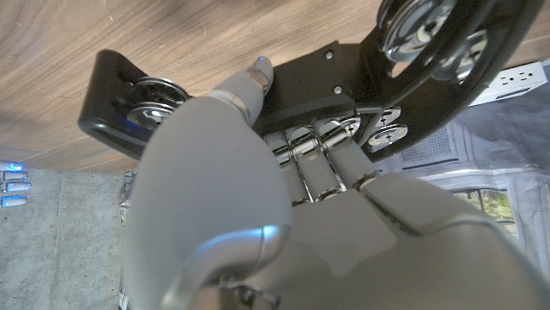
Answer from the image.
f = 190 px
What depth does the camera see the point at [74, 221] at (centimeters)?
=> 77.5
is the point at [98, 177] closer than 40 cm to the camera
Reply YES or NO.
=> NO.
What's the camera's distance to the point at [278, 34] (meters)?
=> 0.257
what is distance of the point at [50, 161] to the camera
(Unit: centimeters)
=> 63.5
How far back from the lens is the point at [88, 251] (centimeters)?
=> 80.2
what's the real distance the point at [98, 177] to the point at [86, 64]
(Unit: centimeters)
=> 83.4
